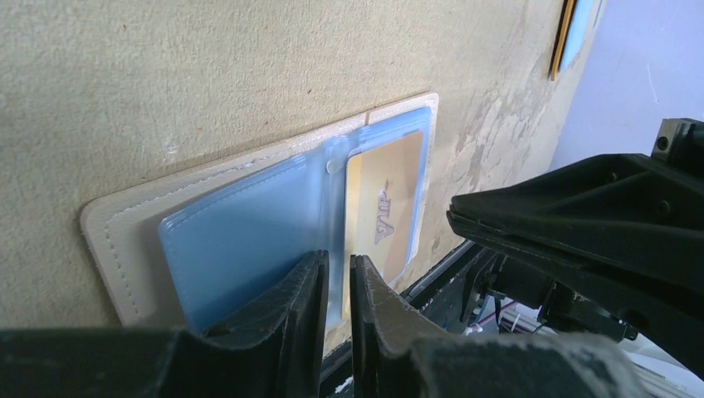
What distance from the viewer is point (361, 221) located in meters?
0.163

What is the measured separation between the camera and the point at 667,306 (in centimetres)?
11.7

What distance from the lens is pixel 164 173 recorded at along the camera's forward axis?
90 millimetres

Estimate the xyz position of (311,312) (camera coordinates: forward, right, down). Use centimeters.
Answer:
(10.0, -1.3, 3.1)

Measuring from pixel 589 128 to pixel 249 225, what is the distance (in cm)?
66.8

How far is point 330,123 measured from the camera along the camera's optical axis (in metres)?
0.132

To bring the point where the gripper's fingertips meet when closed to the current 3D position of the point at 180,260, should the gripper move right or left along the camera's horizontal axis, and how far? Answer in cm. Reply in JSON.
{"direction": "left", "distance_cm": 4.0}

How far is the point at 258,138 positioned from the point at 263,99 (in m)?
0.012

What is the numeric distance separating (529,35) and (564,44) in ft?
0.368

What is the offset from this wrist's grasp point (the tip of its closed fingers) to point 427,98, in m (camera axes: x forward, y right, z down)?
(0.036, 0.044, -0.078)

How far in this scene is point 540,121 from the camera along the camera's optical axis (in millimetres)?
429

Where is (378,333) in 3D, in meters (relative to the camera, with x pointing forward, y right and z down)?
(0.068, 0.004, 0.025)

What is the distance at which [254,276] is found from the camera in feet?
0.391

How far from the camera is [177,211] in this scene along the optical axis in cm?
9.2

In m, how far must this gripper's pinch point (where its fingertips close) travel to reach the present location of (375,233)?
0.033

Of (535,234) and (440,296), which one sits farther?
(440,296)

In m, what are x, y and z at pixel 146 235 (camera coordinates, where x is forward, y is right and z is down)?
(0.089, -0.053, 0.008)

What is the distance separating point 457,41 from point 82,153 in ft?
0.587

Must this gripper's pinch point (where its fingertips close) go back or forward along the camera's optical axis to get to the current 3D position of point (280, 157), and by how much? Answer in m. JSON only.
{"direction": "back", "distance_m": 0.033}

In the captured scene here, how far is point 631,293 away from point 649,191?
45mm

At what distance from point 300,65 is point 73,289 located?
0.085 meters

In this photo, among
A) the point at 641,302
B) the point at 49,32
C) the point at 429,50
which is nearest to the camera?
the point at 49,32

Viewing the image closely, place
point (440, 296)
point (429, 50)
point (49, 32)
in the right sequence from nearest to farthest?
1. point (49, 32)
2. point (429, 50)
3. point (440, 296)

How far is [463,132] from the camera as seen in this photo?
24.3 cm

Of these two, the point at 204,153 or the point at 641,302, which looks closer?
the point at 204,153

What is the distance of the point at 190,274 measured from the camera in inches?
3.90

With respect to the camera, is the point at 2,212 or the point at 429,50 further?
the point at 429,50
